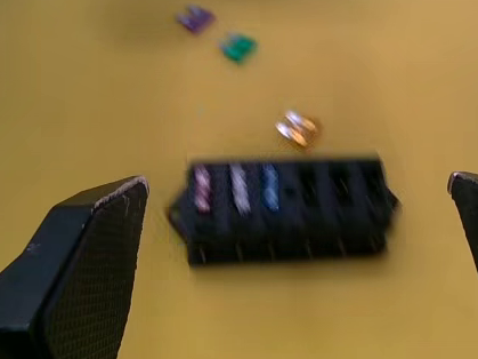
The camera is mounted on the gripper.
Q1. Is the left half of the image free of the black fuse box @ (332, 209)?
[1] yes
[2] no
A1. 1

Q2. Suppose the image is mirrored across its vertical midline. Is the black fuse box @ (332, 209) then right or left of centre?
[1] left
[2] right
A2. 1

